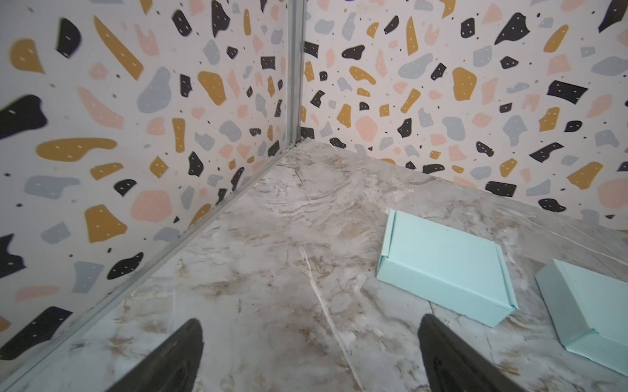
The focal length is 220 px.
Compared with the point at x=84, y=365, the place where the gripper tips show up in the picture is higher.
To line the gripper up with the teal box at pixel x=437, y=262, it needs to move 16.9 centimeters to the right.
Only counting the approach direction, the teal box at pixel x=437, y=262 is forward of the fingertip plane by 16.4 centimeters.
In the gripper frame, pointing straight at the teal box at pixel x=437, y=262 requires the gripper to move down.
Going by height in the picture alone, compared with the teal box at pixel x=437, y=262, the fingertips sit lower.
